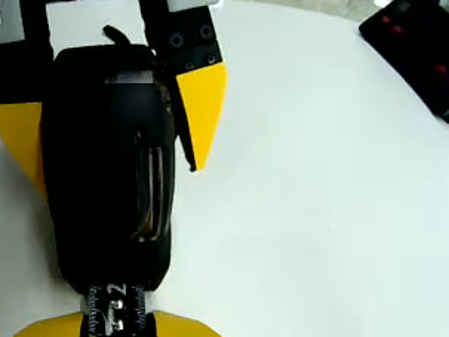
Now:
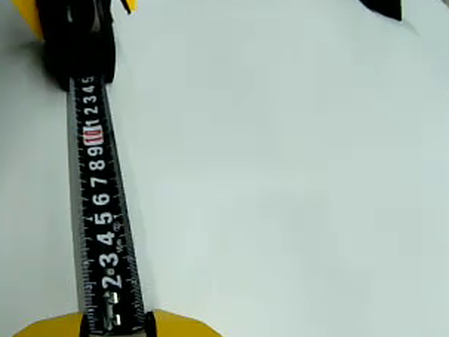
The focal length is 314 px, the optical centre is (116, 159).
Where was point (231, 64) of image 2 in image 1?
[312, 247]
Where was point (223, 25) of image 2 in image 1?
[298, 169]
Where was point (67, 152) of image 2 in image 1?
out of view
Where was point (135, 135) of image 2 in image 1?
out of view
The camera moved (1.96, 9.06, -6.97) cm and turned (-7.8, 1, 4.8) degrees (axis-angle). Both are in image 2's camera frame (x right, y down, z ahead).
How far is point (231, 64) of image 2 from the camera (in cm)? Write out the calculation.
Same point in image 1: (312, 247)
Lens distortion: too large to triangulate
Depth ~ 21.9 cm
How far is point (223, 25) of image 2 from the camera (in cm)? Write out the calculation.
Same point in image 1: (298, 169)
Lens distortion: too large to triangulate
Depth ~ 25.0 cm
